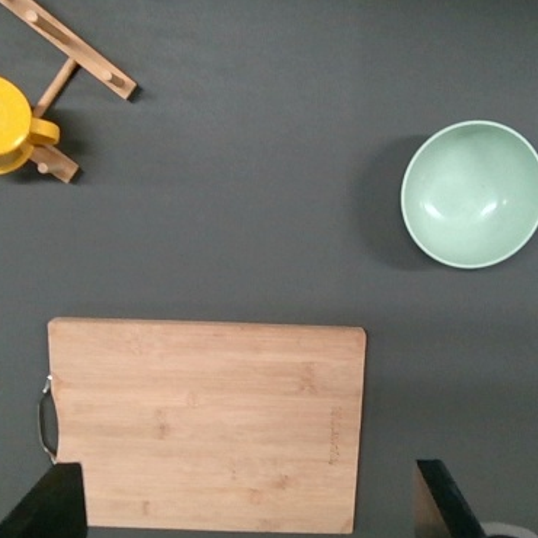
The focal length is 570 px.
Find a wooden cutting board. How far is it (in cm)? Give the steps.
Location: (199, 426)
Opposite edges: (58, 421), (359, 430)
Apparent size = √((359 − 58)² + (430 − 421)²) = 301 px
Real size ≈ 32.5 cm
Distance = focal length × real size ÷ apparent size = 570 × 32.5 ÷ 301 = 61.5 cm
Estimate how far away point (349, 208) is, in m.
0.574
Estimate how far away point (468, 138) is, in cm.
53.3
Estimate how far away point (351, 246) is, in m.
0.581
